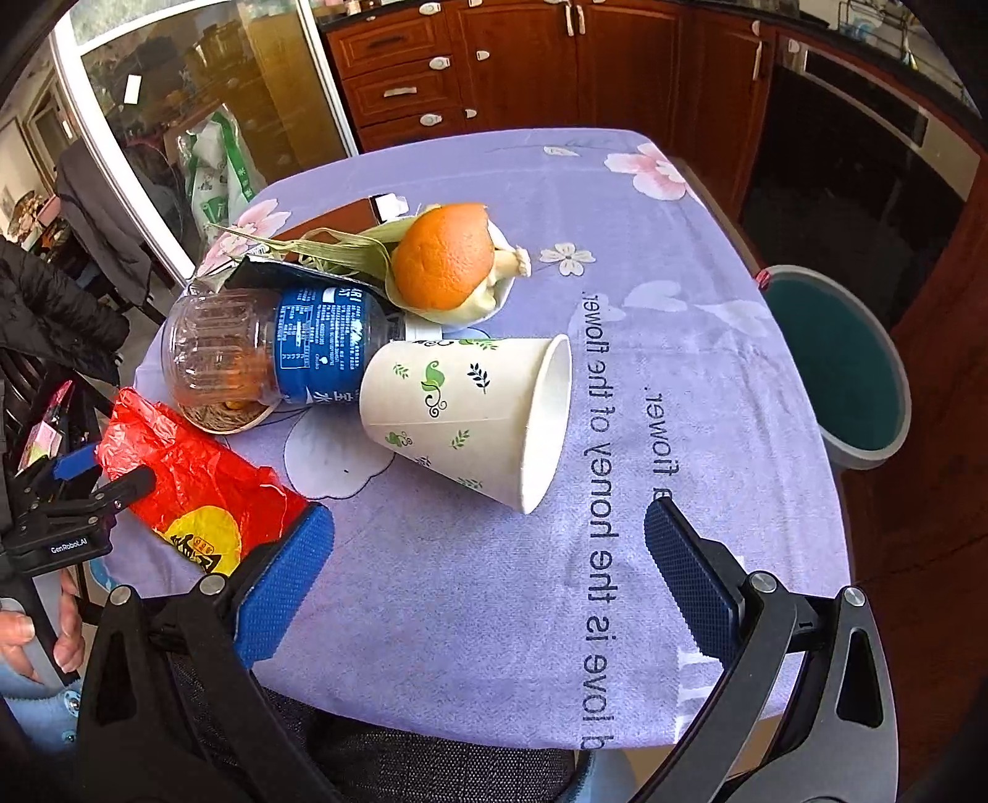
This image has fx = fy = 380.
(1) In the real world, how long is the paper cup?
A: 9.6 cm
B: 16.9 cm
Solution: A
(2) The paper cup — how wide is it in reality?
A: 3.4 cm
B: 6.0 cm
Solution: B
(3) How far apart are the paper cup at pixel (478, 411) and the orange at pixel (444, 255) in real space, point to point?
A: 4.6 cm
B: 2.7 cm
C: 7.7 cm
D: 1.6 cm
Solution: C
(4) Could you estimate how far the orange at pixel (444, 255) is from the camera?
A: 34.0 cm
B: 16.5 cm
Solution: B
